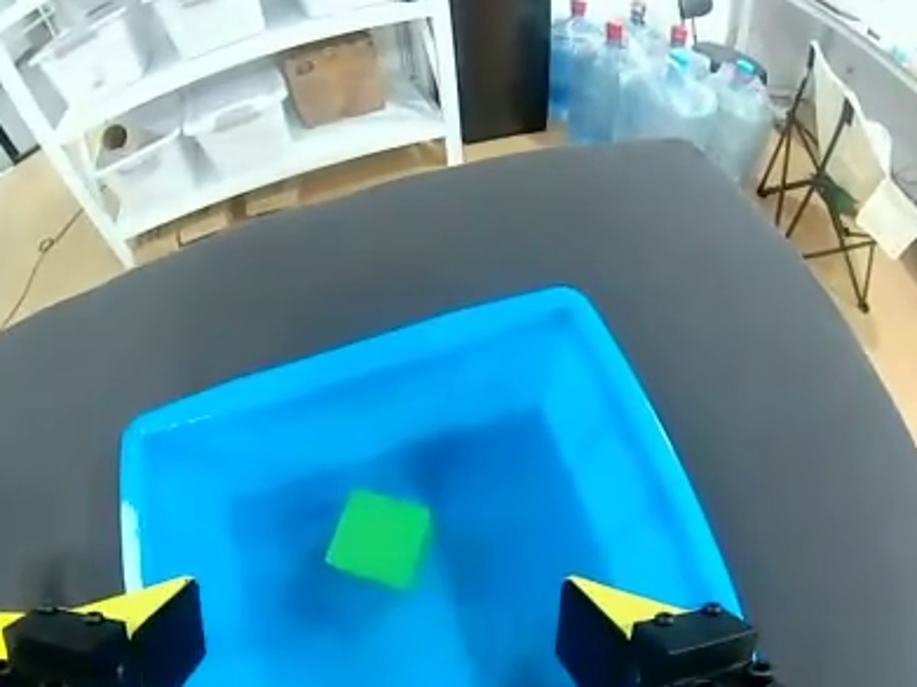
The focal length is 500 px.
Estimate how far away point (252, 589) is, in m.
0.193
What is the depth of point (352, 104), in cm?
129.5
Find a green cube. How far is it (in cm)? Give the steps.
Location: (378, 540)
Opposite edges: (338, 525), (423, 551)
Size in the image = √((423 − 338)² + (551 − 525)²) = 89 px
Real size ≈ 3.1 cm
Depth = focal length × real size ÷ size in the image = 500 × 3.1 ÷ 89 = 17.4 cm
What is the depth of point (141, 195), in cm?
120.4
